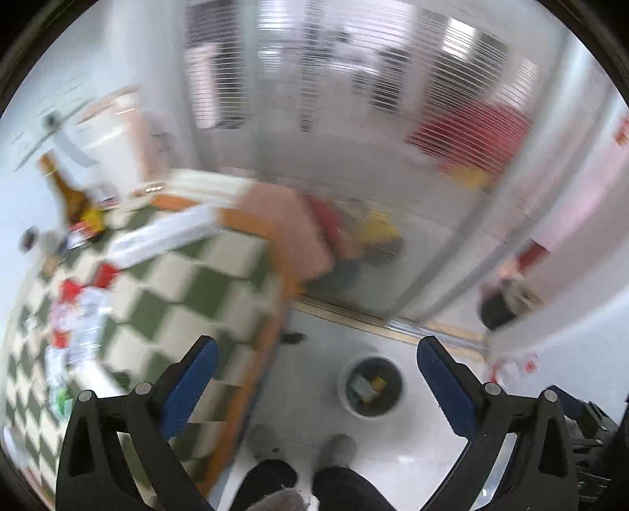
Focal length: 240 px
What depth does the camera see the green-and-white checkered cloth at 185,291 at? roughly 12.3 inches
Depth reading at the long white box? roughly 13.2 inches
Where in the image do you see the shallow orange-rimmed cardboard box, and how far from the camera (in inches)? not in view
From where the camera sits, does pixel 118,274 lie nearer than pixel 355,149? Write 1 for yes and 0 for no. 1
